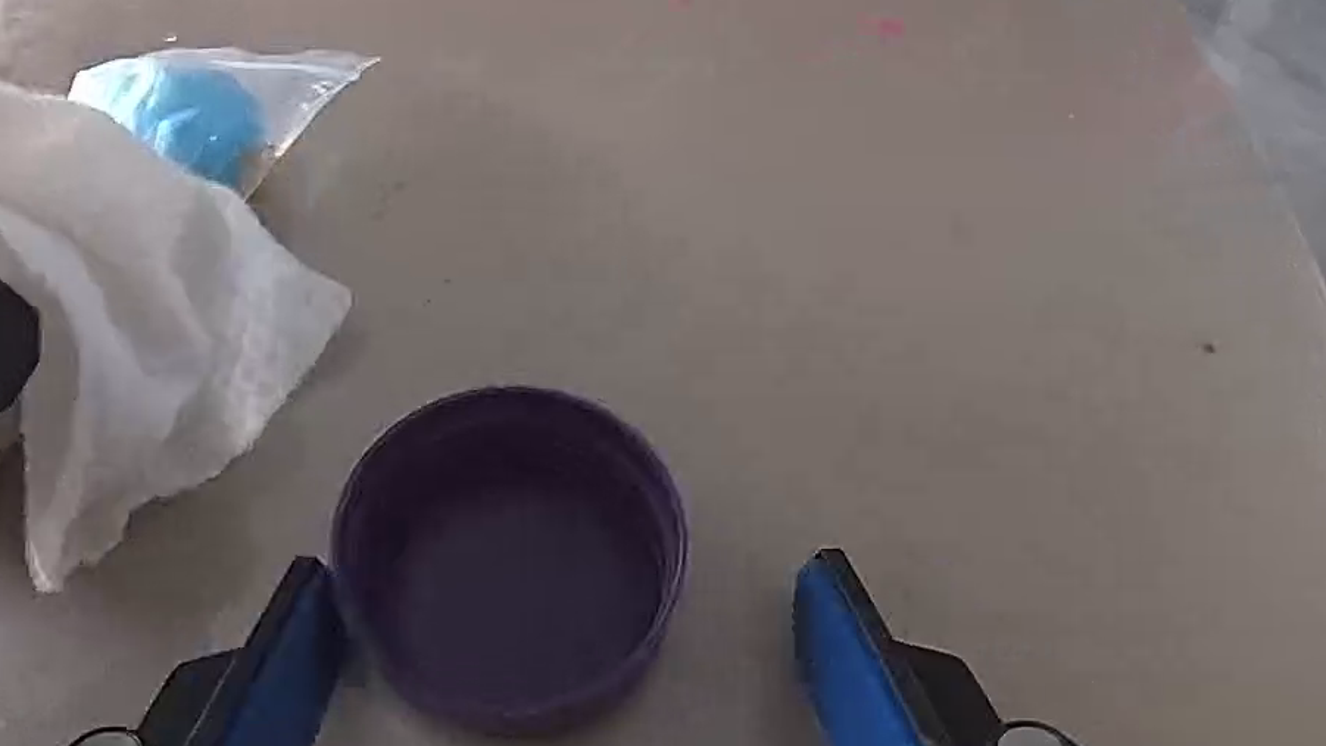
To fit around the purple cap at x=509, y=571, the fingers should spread 4.6 centimeters.
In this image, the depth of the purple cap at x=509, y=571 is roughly 12.1 centimeters.
